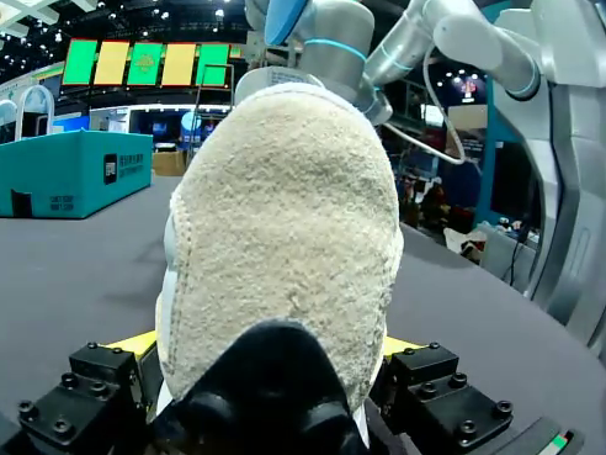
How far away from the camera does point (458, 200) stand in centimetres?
358.2

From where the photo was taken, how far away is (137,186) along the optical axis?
1.721ft

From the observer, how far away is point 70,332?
0.342 feet

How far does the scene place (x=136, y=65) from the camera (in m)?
4.181

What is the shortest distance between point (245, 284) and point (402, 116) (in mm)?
2915

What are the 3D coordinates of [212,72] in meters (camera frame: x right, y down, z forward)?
(-1.227, -2.261, 3.107)

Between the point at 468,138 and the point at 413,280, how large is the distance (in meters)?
4.385

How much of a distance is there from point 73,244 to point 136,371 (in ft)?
0.825

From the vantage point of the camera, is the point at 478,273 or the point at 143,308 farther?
the point at 478,273

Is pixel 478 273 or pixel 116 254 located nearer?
pixel 116 254

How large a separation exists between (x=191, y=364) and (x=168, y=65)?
6.346 m

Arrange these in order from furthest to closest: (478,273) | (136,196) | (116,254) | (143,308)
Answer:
(136,196), (478,273), (116,254), (143,308)

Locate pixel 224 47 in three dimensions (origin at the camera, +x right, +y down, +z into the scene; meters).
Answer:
(-1.584, -4.021, 4.574)

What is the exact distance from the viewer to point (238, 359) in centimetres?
6.0

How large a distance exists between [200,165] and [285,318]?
5.1 cm

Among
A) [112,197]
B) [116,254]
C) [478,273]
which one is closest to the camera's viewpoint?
[116,254]

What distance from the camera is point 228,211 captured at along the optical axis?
7.1 centimetres

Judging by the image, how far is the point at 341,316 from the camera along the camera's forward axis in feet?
0.231

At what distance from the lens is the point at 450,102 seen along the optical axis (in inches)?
158.02

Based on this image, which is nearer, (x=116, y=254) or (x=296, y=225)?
(x=296, y=225)

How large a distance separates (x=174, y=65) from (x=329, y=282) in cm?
631.2

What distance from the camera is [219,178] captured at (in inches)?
2.82

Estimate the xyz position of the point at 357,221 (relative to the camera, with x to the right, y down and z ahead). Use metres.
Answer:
(0.017, -0.002, 0.077)
